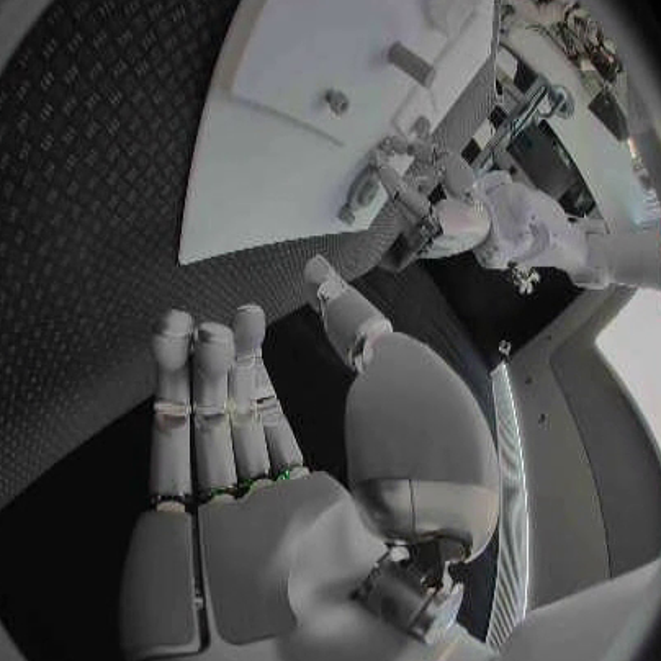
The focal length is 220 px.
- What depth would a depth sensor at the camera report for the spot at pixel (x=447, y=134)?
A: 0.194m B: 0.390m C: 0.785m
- B: 0.390m
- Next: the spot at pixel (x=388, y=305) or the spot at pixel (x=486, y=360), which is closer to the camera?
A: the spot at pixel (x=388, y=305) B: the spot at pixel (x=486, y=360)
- A: the spot at pixel (x=388, y=305)
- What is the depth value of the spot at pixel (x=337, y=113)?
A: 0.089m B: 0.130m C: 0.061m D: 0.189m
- B: 0.130m
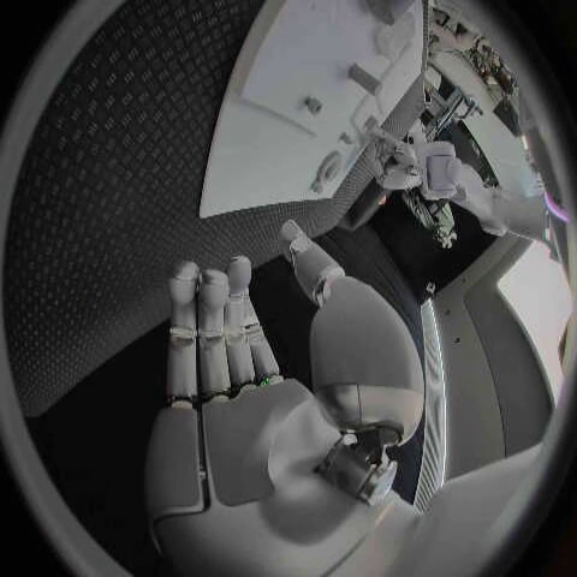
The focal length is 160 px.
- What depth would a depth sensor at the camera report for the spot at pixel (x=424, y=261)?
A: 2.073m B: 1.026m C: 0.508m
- A: 2.073m
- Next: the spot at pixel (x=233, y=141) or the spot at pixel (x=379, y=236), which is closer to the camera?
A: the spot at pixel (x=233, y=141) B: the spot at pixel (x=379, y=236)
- A: the spot at pixel (x=233, y=141)
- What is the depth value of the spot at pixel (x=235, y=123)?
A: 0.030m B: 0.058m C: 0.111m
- C: 0.111m
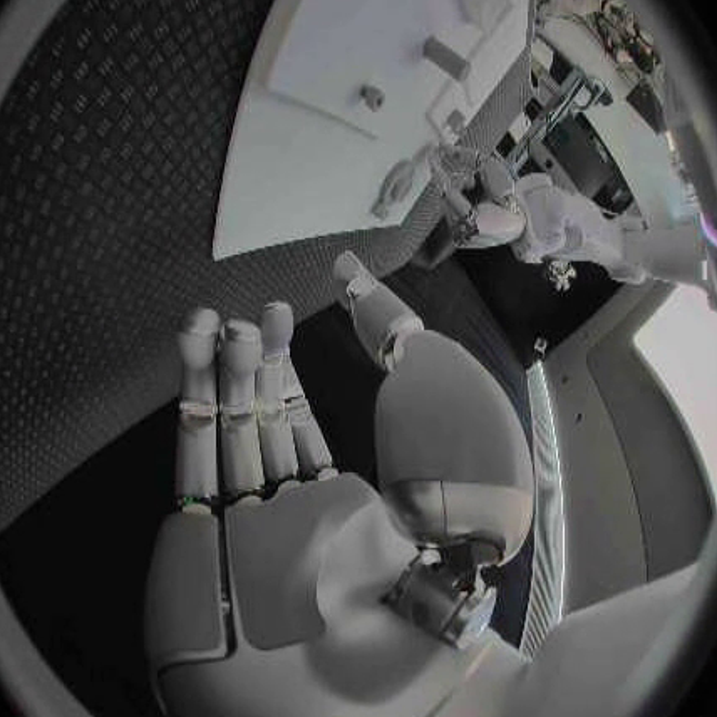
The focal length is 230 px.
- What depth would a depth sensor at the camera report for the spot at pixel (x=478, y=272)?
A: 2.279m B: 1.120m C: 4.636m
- A: 2.279m
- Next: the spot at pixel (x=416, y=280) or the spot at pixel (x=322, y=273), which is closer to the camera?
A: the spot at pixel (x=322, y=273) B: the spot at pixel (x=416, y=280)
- A: the spot at pixel (x=322, y=273)
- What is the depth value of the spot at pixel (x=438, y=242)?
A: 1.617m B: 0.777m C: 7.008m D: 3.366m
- A: 1.617m
